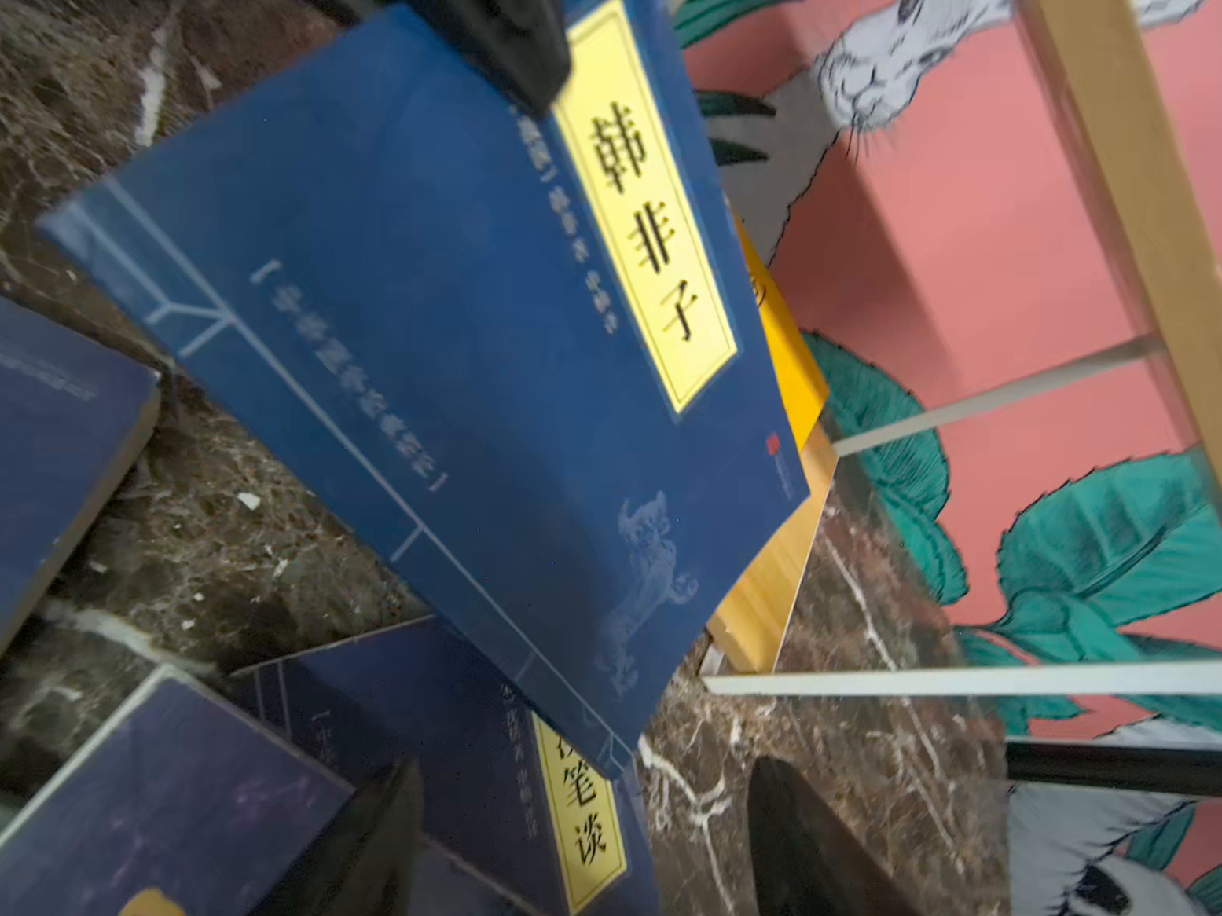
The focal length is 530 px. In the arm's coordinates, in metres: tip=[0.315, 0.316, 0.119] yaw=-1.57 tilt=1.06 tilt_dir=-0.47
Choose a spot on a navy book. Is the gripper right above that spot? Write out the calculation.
Navy book: pixel (390, 695)
Where the gripper would land: (363, 773)
Error right in the image ≈ -0.003 m
Error up in the image ≈ 0.020 m
Image right, in the arm's axes = (cos(yaw), sin(yaw)) = (cos(-1.57), sin(-1.57)) = (0.001, -1.000)
Image up, in the arm's axes = (-sin(yaw), cos(yaw)) = (1.000, 0.001)
Move = error right × image right + error up × image up = -0.003 × (0.001, -1.000) + 0.020 × (1.000, 0.001) = (0.020, 0.003) m
Target = tip + move = (0.315, 0.316) + (0.020, 0.003) = (0.335, 0.319) m
Distance to move = √(0.020² + 0.003²) = 0.02022 m
Lined up (within 0.02 m)? 0.02022 ≥ 0.02, so no
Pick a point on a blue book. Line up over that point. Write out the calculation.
Blue book: pixel (448, 286)
Where the gripper would land: (363, 773)
Error right in the image ≈ -0.035 m (measured parallel to the ground, though from here the point appears right of the landing spot)
Error up in the image ≈ 0.086 m
Image right, in the arm's axes = (cos(yaw), sin(yaw)) = (cos(-1.57), sin(-1.57)) = (0.001, -1.000)
Image up, in the arm's axes = (-sin(yaw), cos(yaw)) = (1.000, 0.001)
Move = error right × image right + error up × image up = -0.035 × (0.001, -1.000) + 0.086 × (1.000, 0.001) = (0.086, 0.035) m
Target = tip + move = (0.315, 0.316) + (0.086, 0.035) = (0.401, 0.351) m
Distance to move = √(0.086² + 0.035²) = 0.093 m
Lined up already (within 0.02 m)? 0.093 ≥ 0.02, so no
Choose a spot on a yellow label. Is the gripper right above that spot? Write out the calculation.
Yellow label: pixel (605, 106)
Where the gripper would land: (363, 773)
Error right in the image ≈ -0.012 m (measured parallel to the ground, though from here the point appears right of the landing spot)
Error up in the image ≈ 0.134 m
Image right, in the arm's axes = (cos(yaw), sin(yaw)) = (cos(-1.57), sin(-1.57)) = (0.001, -1.000)
Image up, in the arm's axes = (-sin(yaw), cos(yaw)) = (1.000, 0.001)
Move = error right × image right + error up × image up = -0.012 × (0.001, -1.000) + 0.134 × (1.000, 0.001) = (0.134, 0.012) m
Target = tip + move = (0.315, 0.316) + (0.134, 0.012) = (0.449, 0.328) m
Distance to move = √(0.134² + 0.012²) = 0.135 m
Lined up (within 0.02 m)? 0.135 ≥ 0.02, so no
